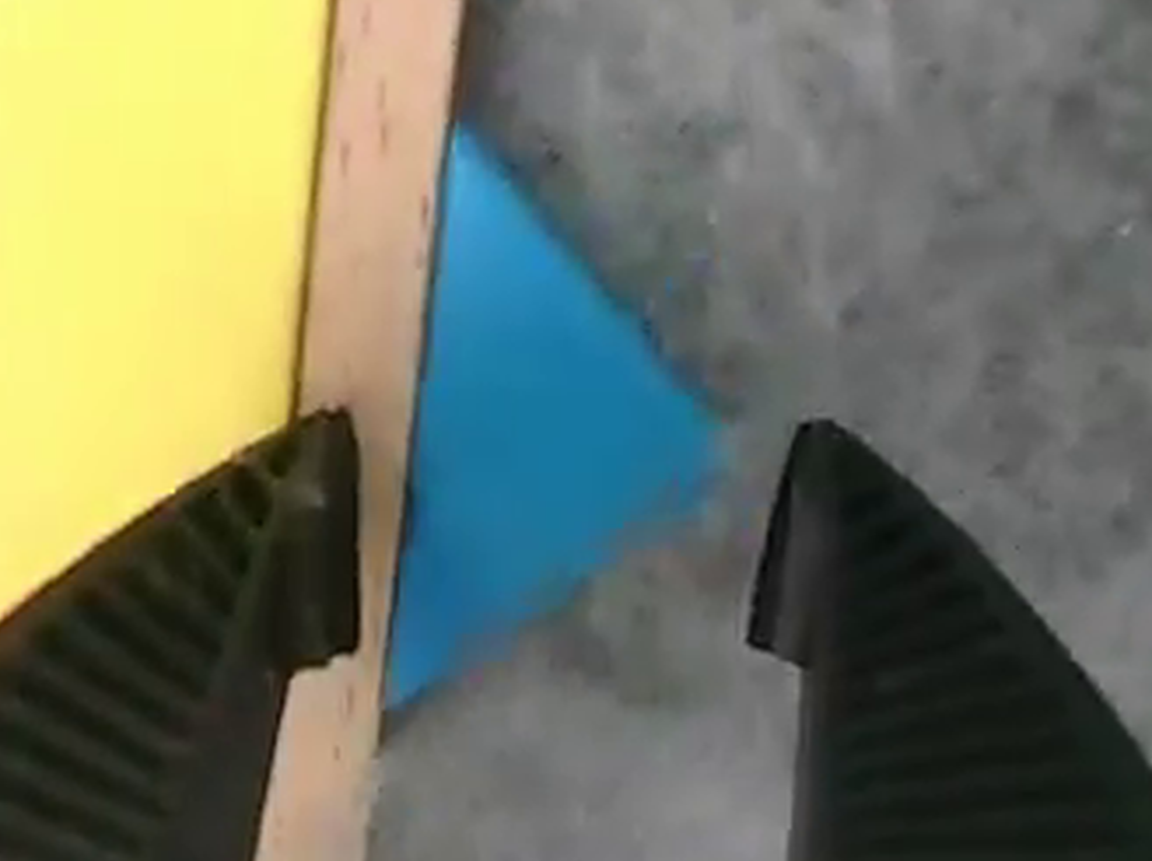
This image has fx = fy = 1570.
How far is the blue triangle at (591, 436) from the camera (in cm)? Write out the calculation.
Actual size ≈ 2.4 cm
Edge pixels: (421, 417), (716, 451)
Apparent size = √((716 − 421)² + (451 − 417)²) = 297 px
Distance from the camera = focal length × actual size / apparent size = 1570 × 2.4 / 297 = 12.7 cm
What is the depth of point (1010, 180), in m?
0.13
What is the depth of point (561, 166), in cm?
12.6
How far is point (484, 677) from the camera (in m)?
0.14
